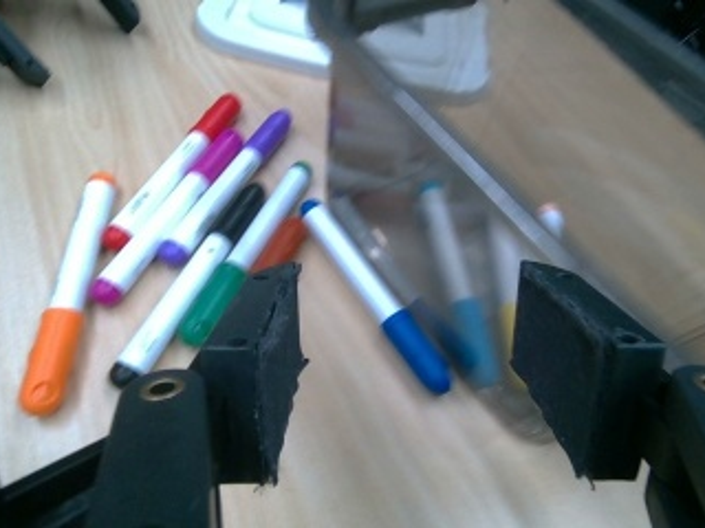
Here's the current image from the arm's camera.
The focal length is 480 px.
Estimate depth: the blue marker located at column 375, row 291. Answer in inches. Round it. 10 inches
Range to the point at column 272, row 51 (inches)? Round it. 14 inches
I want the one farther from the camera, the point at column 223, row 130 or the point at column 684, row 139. the point at column 223, row 130
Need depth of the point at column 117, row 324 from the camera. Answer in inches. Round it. 10 inches
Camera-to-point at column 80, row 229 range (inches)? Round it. 10 inches
